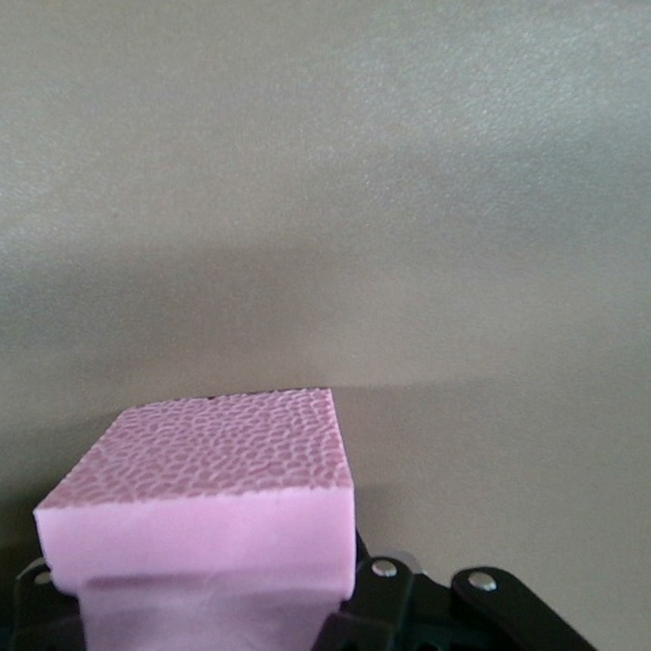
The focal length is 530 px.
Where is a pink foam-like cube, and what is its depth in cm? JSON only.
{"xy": [224, 491], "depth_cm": 9.5}
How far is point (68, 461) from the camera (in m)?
0.16
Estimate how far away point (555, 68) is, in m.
0.13
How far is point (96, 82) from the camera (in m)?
0.14
